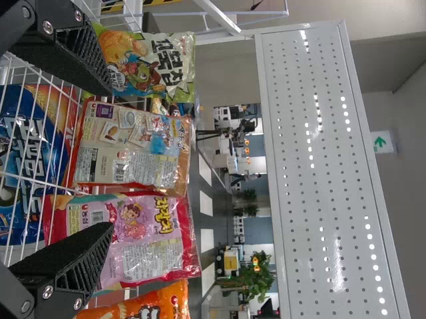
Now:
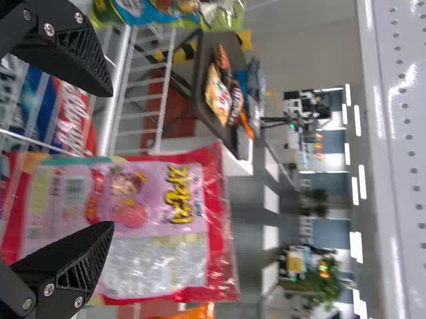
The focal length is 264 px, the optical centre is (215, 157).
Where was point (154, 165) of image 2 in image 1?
[145, 198]
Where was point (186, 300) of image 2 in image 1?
[171, 279]
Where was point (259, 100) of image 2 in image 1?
[194, 117]
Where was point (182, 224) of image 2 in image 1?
[167, 234]
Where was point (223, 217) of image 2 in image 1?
[190, 227]
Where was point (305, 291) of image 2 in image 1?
[241, 286]
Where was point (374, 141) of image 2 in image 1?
[270, 179]
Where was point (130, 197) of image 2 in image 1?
[133, 220]
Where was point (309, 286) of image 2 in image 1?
[244, 281]
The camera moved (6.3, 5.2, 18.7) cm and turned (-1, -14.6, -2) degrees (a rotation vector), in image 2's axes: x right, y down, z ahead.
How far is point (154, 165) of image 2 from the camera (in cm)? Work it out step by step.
Match in image 1: (145, 198)
Lens distortion: small
With the camera's turn undone = (145, 198) rotated by (1, 14.6, 2) degrees = (213, 191)
Parallax in x = 213 - 154 = 59 px
Pixels from centre = 213 - 215 = -2 px
Depth = (focal length * move right - pixels from centre * move ahead) / parallax = (264 * 6.3 - (-2) * 18.7) / 59 = (1663.2 - (-37.4)) / 59 = 1700.6 / 59 = 28.8 cm
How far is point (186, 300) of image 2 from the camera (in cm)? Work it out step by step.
Match in image 1: (171, 279)
Lens distortion: small
With the camera's turn undone = (171, 279) rotated by (1, 14.6, 2) degrees = (235, 272)
Parallax in x = 235 - 186 = 49 px
Pixels from centre = 235 - 215 = 20 px
Depth = (focal length * move right - pixels from centre * move ahead) / parallax = (264 * 6.3 - 20 * 18.7) / 49 = (1663.2 - 374) / 49 = 1289.2 / 49 = 26.3 cm
